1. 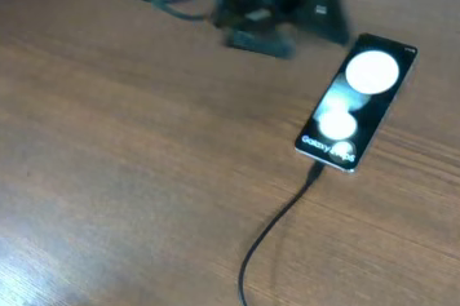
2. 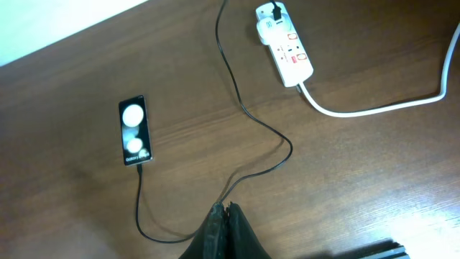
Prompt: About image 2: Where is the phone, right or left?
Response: left

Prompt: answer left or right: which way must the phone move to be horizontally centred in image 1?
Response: left

